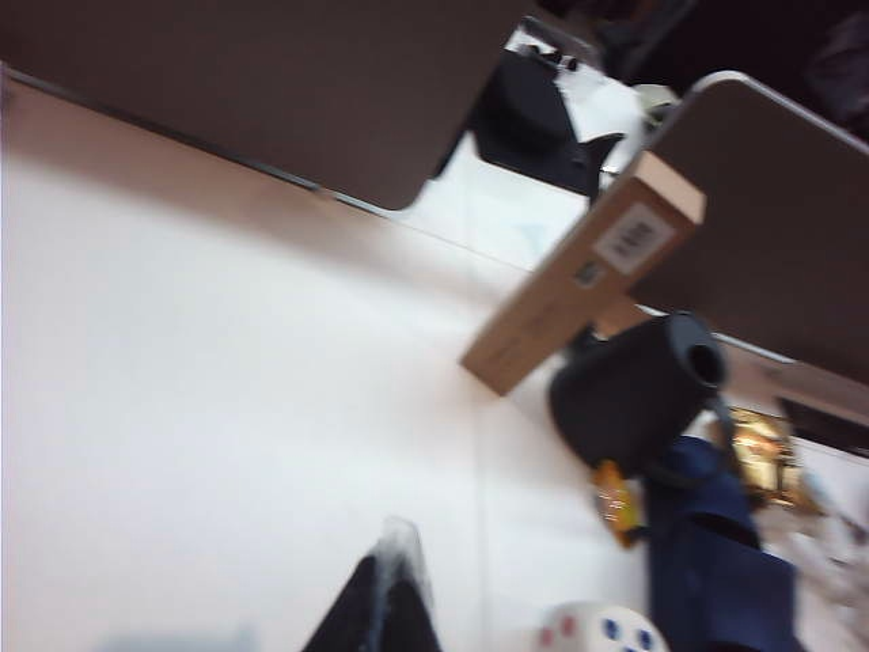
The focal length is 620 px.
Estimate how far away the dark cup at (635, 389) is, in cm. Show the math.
Real size ≈ 19.2 cm
Endpoints: (569, 446), (706, 329)
Size in pixels = √((706 - 569)² + (446 - 329)²) = 180 px
Depth = focal length · real size / size in pixels = 620 · 19.2 / 180 = 66.1 cm
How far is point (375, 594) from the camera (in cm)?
8.7
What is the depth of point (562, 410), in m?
0.696
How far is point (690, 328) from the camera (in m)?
0.627
